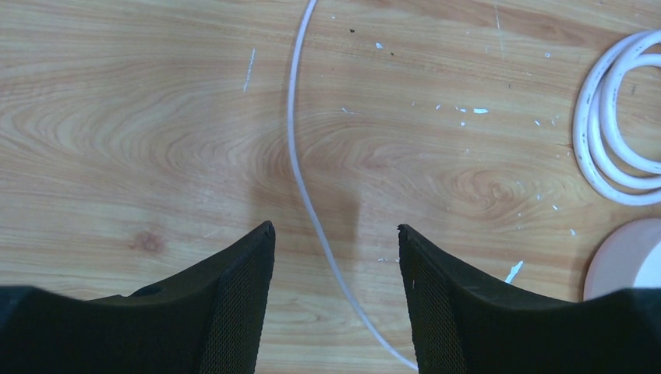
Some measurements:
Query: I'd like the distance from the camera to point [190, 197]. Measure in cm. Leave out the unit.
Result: 17.6
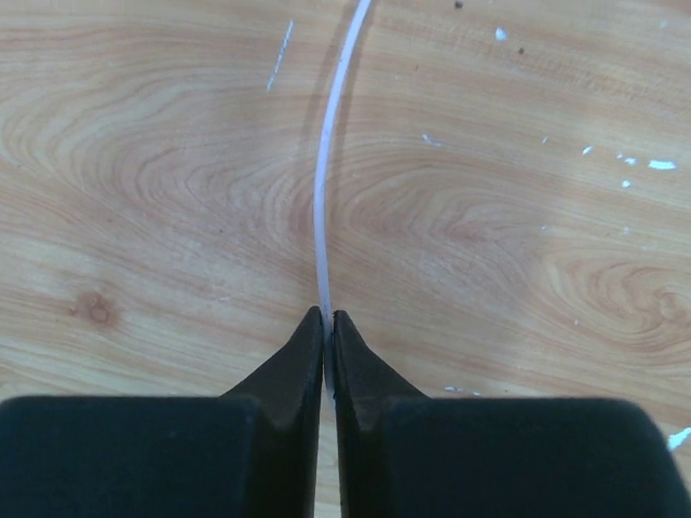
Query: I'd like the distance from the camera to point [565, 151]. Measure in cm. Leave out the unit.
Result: 15.7
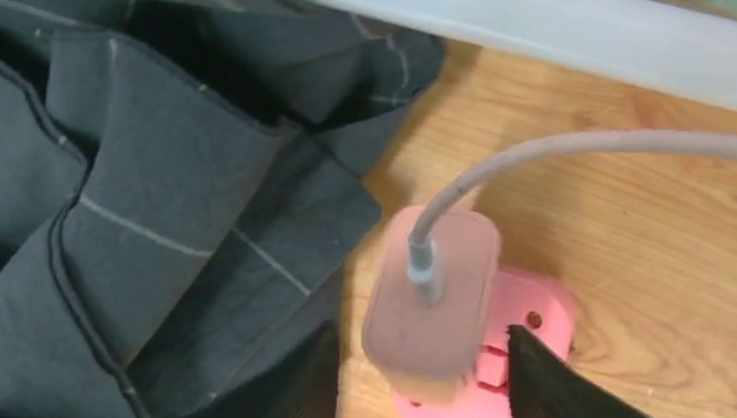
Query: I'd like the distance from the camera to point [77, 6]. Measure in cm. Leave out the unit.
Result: 18.0
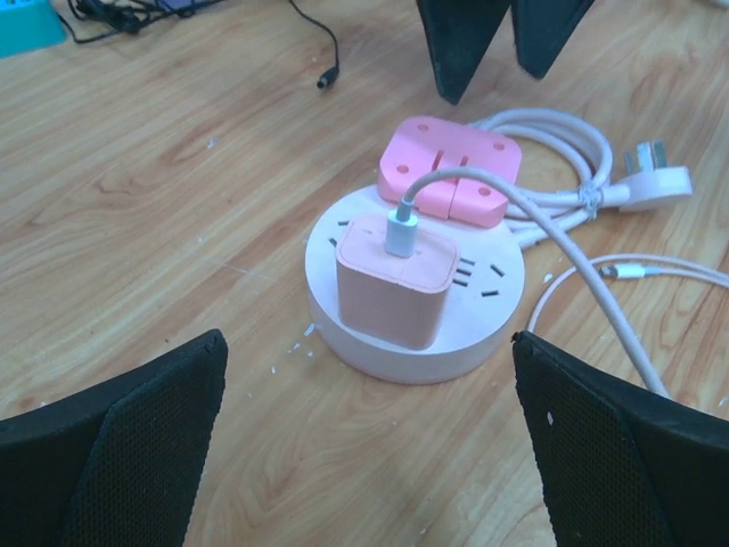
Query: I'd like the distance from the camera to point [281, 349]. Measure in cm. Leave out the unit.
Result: 22.8
